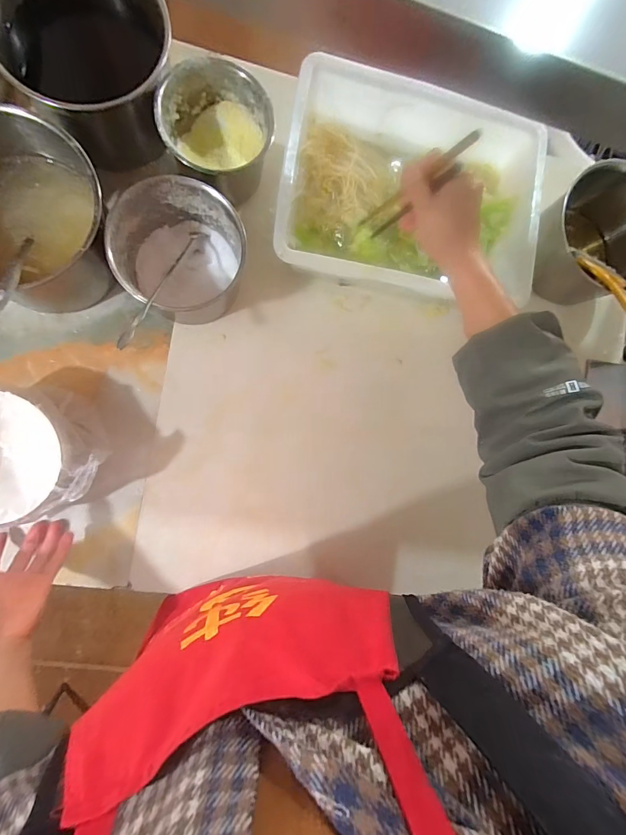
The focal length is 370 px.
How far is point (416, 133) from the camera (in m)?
0.50
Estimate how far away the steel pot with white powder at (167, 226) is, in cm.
49.0
